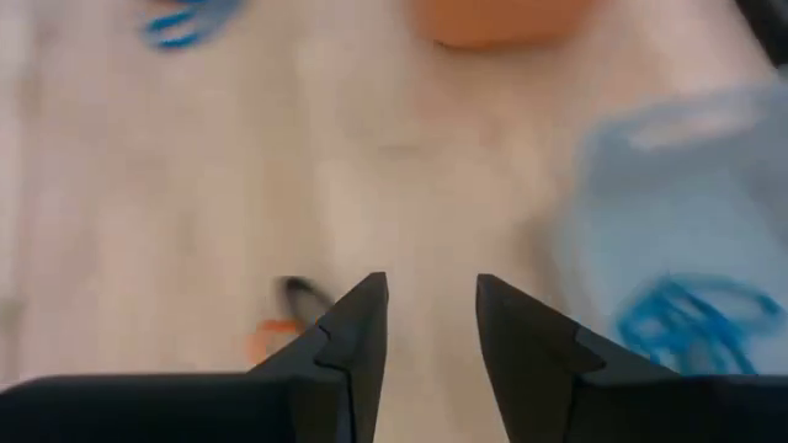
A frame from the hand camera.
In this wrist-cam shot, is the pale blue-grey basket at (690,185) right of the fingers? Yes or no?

Yes

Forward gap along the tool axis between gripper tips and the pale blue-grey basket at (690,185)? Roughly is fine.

~13 cm

